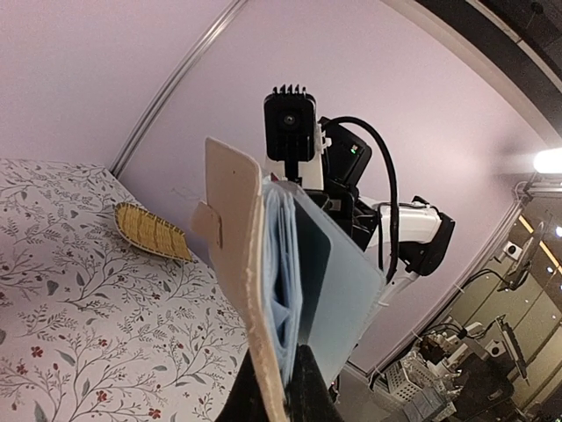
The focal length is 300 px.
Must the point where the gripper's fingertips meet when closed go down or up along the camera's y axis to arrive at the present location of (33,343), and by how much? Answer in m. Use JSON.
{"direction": "down", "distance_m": 0.116}

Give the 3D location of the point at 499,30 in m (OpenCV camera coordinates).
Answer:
(1.479, -1.178, 1.378)

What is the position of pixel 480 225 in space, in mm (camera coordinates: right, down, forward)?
(580, 54, 722)

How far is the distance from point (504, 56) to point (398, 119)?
169.9cm

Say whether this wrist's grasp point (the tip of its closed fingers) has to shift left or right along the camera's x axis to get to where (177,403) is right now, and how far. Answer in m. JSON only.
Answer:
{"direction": "left", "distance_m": 0.142}

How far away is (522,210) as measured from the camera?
67.7cm

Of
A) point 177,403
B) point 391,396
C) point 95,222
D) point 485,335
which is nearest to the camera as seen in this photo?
point 177,403

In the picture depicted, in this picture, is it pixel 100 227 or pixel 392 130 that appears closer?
pixel 100 227

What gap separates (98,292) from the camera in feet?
1.373

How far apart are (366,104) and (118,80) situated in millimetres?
661

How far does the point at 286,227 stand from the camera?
0.301 feet

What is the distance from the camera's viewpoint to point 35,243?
382 mm

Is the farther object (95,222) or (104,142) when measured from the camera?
(104,142)

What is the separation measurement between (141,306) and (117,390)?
19.0 centimetres

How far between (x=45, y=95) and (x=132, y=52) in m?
0.245

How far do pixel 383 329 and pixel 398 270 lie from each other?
0.367m

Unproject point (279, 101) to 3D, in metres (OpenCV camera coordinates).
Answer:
(0.001, -0.071, 0.194)

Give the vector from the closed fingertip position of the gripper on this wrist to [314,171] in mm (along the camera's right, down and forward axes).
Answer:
(30, -80, 150)

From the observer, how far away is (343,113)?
768 mm

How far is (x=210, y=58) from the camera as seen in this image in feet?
2.673

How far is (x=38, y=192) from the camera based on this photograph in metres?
0.480

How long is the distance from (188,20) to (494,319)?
4.012ft

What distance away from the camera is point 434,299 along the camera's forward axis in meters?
0.752

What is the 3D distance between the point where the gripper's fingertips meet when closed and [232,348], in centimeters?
51.2

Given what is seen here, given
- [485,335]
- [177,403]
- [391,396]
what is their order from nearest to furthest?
[177,403], [485,335], [391,396]

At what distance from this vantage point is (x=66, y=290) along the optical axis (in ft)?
1.201
